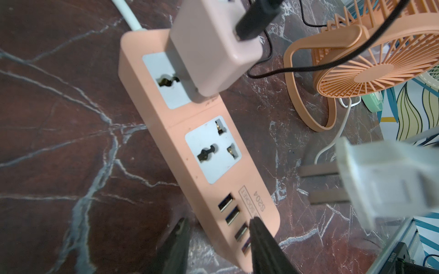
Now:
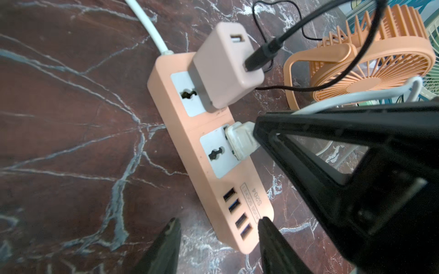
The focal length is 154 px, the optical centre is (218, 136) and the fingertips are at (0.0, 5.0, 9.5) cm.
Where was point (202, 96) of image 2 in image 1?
[185, 83]
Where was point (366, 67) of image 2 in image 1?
[379, 52]
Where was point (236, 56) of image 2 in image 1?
[222, 19]
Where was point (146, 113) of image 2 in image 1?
[120, 111]
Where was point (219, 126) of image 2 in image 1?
[210, 119]
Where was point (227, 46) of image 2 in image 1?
[210, 6]
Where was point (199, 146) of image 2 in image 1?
[184, 146]
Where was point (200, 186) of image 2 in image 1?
[189, 196]
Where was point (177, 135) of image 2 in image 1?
[158, 135]
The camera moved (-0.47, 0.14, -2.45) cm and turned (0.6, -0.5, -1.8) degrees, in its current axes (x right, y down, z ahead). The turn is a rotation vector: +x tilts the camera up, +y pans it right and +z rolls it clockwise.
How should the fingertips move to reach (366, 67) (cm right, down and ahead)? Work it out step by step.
Same point in image 1: (379, 52)
Lens distortion: small
Without the rotation = (379, 52) rotated by (-0.6, 0.5, 1.8) degrees = (383, 58)
Parallax in x = 383 - 366 = 17 px
Pixels from centre = 383 - 218 = 165 px
Depth = (focal length · move right - pixels from centre · move ahead) / parallax = (154 · (-0.47) - 165 · (-2.45)) / 17 = (-72.38 - (-404.25)) / 17 = 331.87 / 17 = 19.5 cm
Right of the camera ≈ 18.8 cm
Down from the camera ≈ -8.2 cm
From the fingertips = (right, down, depth) - fingertips = (18.8, -8.2, 19.5) - (0.0, 5.0, 9.5) = (18.8, -13.2, 10.0) cm
If I closed now, would that point be between the fingertips? no
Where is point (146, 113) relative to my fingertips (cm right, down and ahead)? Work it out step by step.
Same point in image 1: (120, 111)
Lens distortion: small
Without the rotation = (120, 111) rotated by (-0.6, 0.5, 1.8) degrees = (123, 110)
Parallax in x = 123 - 146 = -23 px
Pixels from centre = 123 - 218 = -95 px
Depth = (focal length · move right - pixels from centre · move ahead) / parallax = (154 · (-0.47) - (-95) · (-2.45)) / (-23) = (-72.38 - 232.75) / (-23) = -305.13 / (-23) = 13.3 cm
Right of the camera ≈ -6.2 cm
Down from the camera ≈ -1.8 cm
From the fingertips = (right, down, depth) - fingertips = (-6.2, -1.8, 13.3) - (0.0, 5.0, 9.5) = (-6.2, -6.8, 3.8) cm
If I closed now, would that point be between the fingertips? no
